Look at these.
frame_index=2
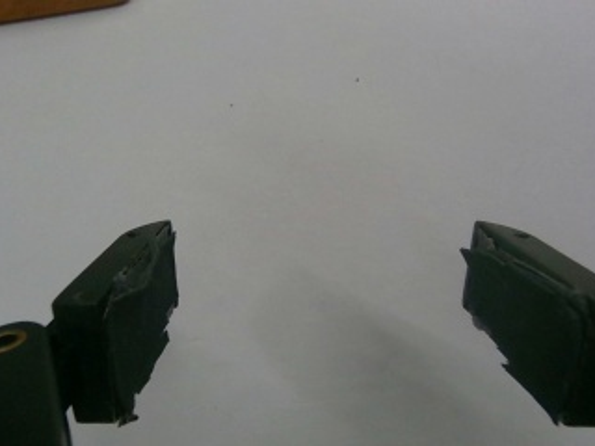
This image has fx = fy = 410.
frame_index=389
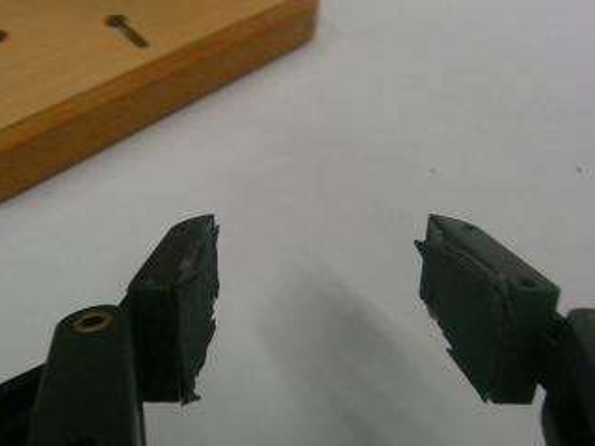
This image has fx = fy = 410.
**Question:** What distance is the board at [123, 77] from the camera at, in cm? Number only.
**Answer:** 15.1

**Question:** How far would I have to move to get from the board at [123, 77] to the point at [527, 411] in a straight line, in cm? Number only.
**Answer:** 17.6

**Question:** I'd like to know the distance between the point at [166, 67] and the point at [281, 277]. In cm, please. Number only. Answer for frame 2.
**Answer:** 12.8

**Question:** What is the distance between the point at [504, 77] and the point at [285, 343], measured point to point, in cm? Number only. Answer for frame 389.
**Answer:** 16.8

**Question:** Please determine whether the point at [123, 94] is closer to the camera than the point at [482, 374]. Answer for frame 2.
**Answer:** nope

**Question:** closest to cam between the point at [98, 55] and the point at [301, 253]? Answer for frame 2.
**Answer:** point at [301, 253]

